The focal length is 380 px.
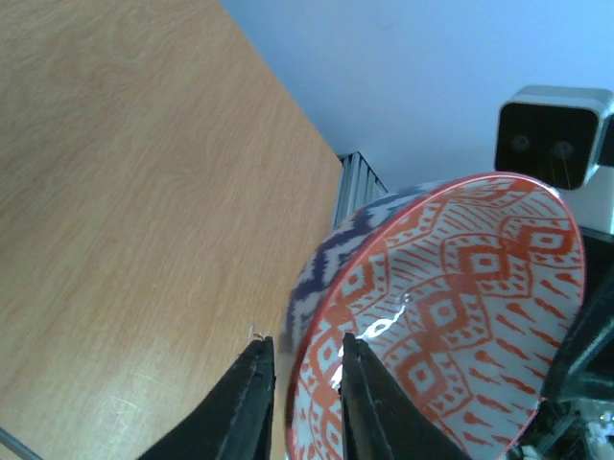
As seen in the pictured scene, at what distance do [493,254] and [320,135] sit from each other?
0.562 m

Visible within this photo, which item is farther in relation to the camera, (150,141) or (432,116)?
(432,116)

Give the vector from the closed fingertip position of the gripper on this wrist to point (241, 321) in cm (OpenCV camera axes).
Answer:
(-6.1, 5.7, 26.4)

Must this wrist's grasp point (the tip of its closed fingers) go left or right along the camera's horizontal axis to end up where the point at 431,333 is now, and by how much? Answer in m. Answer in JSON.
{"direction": "right", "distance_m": 0.049}

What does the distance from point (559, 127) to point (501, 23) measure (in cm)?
41.3

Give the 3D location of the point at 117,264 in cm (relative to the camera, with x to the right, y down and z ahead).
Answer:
(-13.9, 2.7, 27.8)

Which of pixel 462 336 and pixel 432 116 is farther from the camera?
pixel 432 116

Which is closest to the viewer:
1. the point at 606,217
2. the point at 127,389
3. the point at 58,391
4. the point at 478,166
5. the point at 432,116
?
the point at 606,217

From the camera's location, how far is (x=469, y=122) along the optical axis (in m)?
0.608

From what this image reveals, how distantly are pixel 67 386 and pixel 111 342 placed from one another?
36mm

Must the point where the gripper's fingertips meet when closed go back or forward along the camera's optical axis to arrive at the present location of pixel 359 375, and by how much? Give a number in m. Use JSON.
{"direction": "back", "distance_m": 0.022}

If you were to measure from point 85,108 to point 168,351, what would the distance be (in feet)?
0.657

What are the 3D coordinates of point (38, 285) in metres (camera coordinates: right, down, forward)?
(-0.166, 0.036, 0.233)

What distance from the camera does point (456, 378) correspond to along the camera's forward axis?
14.1 centimetres

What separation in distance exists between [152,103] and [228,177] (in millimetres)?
103

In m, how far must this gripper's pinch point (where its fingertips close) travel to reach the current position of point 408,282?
0.065

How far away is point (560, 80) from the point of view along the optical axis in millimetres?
530

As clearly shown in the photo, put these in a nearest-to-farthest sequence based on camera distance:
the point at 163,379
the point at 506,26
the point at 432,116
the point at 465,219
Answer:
the point at 465,219 → the point at 163,379 → the point at 506,26 → the point at 432,116

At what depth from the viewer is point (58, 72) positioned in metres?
0.282

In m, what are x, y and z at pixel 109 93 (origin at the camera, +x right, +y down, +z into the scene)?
(-0.163, -0.113, 0.313)

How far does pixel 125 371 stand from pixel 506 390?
0.237 m

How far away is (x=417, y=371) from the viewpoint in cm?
14.2

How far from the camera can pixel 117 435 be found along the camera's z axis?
0.244 metres

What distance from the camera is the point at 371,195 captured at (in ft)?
2.259

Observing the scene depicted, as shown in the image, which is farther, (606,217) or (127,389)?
(127,389)

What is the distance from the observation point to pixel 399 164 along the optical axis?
704 millimetres

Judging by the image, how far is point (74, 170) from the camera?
27.1cm
